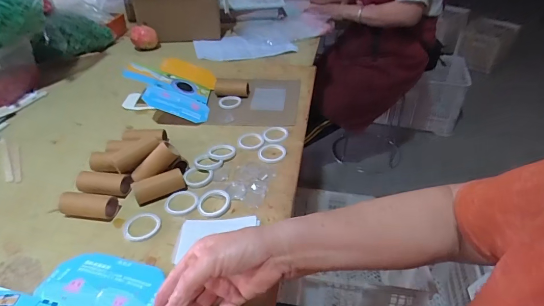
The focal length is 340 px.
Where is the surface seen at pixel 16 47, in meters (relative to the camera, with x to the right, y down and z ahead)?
(-0.559, -0.230, 0.749)

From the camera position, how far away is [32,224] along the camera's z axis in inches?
19.11

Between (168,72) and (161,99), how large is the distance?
15.3 cm

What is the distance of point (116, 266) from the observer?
41.4cm

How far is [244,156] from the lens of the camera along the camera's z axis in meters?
0.60

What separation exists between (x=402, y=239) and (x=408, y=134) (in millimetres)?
1828

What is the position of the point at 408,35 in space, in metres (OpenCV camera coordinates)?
(0.533, -0.458, 1.339)

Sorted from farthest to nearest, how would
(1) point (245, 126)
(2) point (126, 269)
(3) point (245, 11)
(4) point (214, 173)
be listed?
(3) point (245, 11), (1) point (245, 126), (4) point (214, 173), (2) point (126, 269)

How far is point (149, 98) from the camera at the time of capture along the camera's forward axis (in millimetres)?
663

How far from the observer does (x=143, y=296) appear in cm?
38.3

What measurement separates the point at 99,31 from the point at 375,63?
1.00 meters

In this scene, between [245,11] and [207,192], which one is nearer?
[207,192]

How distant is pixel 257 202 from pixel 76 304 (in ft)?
0.81

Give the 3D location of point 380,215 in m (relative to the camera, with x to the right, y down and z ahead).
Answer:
(0.116, 0.068, 0.369)

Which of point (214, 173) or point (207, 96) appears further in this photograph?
point (207, 96)

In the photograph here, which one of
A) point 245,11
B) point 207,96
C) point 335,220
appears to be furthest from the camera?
point 245,11

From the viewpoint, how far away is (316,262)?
13.46 inches

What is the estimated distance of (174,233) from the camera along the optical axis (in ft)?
1.53

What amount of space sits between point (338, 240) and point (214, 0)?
1.00 m

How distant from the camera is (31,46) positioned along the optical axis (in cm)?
79.3

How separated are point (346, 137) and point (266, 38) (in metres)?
0.96

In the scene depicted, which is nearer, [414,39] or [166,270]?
[166,270]

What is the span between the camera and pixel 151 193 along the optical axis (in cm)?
50.6
